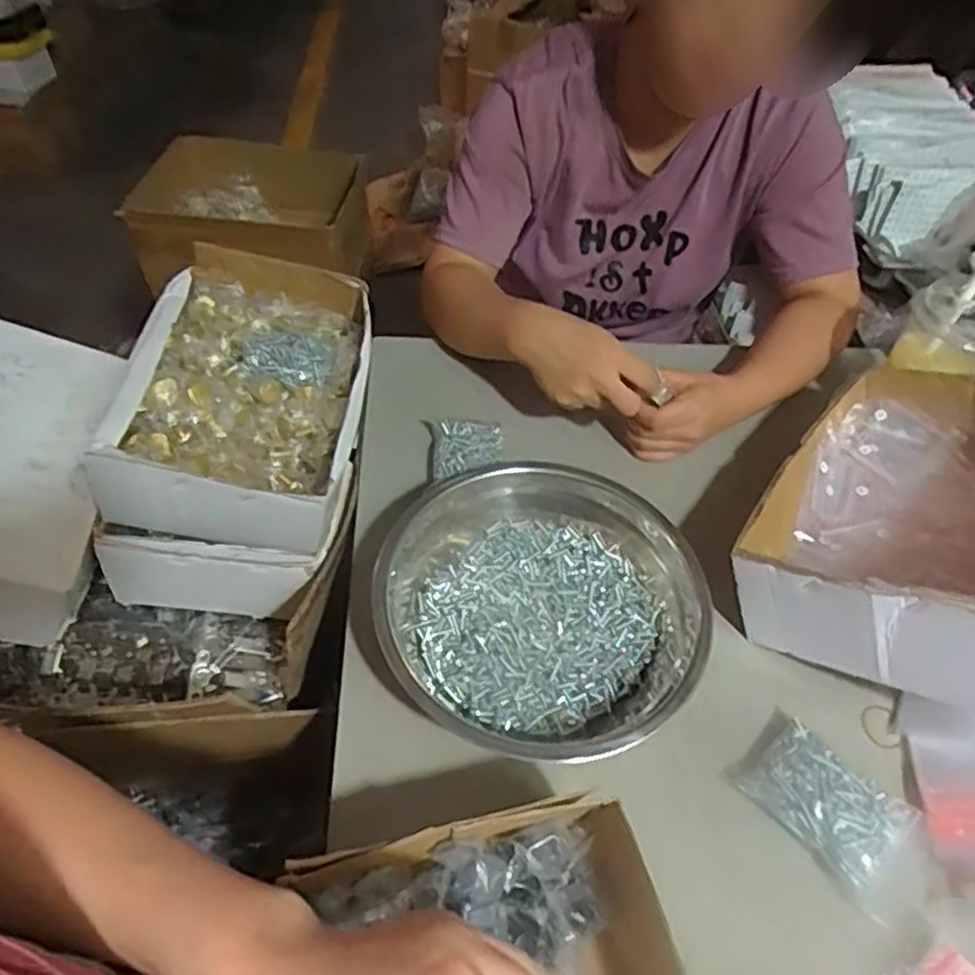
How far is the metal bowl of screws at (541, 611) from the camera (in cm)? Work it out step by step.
Endpoints: (370, 607), (713, 607)
Real span ≈ 27.5 cm
Span in pixels = 713 - 370 = 343 px
Focal length ≈ 720 px
Distance from the camera = focal length × real span / span in pixels = 720 × 27.5 / 343 = 57.7 cm
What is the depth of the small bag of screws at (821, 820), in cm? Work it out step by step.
Endpoints: (757, 738), (924, 896)
Real span ≈ 16.5 cm
Span in pixels = √((924 - 757)² + (896 - 738)²) = 230 px
Distance from the camera = focal length × real span / span in pixels = 720 × 16.5 / 230 = 51.7 cm
